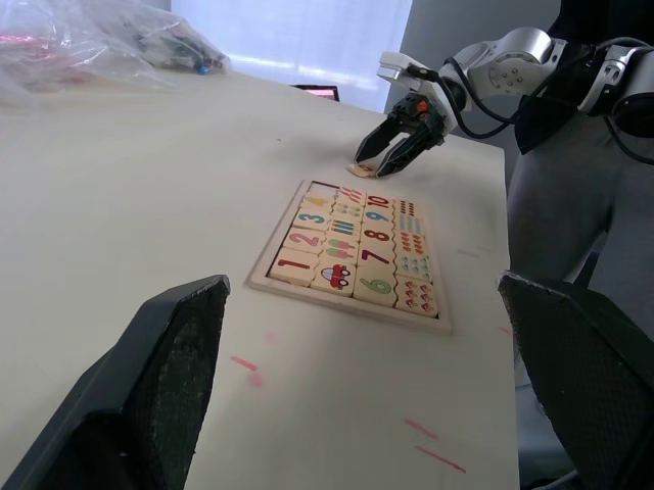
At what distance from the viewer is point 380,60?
0.440 meters

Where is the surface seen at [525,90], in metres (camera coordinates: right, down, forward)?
(0.216, -0.166, 0.437)

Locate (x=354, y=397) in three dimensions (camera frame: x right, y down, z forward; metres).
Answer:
(0.012, 0.071, 0.185)

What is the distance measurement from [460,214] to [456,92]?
0.472ft

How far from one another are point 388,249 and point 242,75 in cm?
68.0

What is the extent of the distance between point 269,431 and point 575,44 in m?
0.444

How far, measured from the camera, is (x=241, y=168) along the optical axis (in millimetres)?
397

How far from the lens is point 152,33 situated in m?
0.735

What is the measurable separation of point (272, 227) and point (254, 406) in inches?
6.32

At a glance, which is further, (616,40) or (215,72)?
(215,72)

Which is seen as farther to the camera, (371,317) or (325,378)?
(371,317)

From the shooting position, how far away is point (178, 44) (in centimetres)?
75.5

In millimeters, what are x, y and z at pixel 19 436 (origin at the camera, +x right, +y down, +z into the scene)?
(-103, 65, 133)

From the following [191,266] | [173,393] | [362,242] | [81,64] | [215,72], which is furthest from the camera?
[215,72]

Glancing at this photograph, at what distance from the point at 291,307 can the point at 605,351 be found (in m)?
0.180

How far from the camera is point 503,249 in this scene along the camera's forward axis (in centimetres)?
37.7

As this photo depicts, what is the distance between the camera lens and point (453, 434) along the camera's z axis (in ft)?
0.594

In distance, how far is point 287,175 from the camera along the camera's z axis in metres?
0.413

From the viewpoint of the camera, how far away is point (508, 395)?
0.698 ft

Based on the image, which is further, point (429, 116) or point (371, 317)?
point (429, 116)

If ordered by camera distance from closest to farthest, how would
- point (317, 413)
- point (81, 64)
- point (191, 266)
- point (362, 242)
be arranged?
point (317, 413) → point (191, 266) → point (362, 242) → point (81, 64)

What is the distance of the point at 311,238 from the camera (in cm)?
30.5

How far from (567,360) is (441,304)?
7.79 inches
